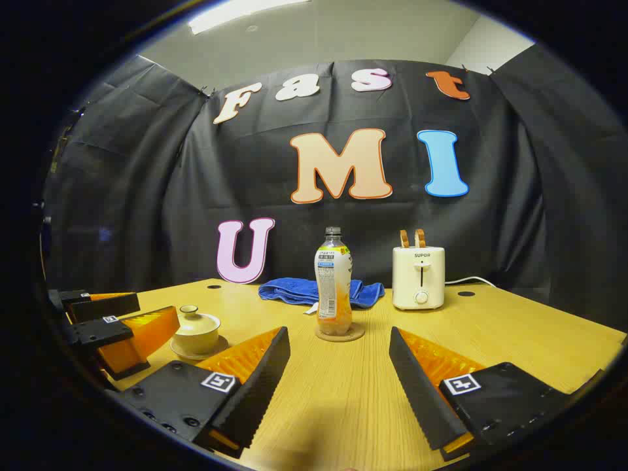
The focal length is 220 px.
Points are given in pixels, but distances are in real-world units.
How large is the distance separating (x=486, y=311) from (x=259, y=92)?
150.5cm

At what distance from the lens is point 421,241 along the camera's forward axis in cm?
51.0

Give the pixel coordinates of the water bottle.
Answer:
(333, 280)

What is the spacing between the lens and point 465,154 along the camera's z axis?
1.890ft

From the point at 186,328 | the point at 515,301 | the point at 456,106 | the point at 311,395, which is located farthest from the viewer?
the point at 456,106

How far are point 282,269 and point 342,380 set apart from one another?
65.2cm

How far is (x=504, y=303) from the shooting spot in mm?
354

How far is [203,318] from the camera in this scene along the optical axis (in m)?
0.28

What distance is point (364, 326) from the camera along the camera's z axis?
0.40 meters

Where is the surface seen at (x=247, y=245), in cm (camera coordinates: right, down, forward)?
(-29.8, 4.9, 89.5)

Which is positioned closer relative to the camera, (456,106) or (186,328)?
(186,328)

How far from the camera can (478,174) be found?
55.7cm

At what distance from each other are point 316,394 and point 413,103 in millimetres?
1071

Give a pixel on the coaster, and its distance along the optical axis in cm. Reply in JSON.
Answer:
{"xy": [355, 332], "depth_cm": 35.7}

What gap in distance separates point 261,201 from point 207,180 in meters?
0.40

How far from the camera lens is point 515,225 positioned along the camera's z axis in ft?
1.58

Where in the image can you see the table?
(515, 339)

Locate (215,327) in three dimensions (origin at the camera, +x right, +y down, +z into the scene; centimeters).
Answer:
(-16.0, 15.8, 27.0)

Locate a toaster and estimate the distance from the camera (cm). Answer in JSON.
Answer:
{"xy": [418, 277], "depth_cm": 42.8}

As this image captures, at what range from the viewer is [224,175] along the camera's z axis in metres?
0.95

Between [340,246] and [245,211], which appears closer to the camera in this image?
[340,246]
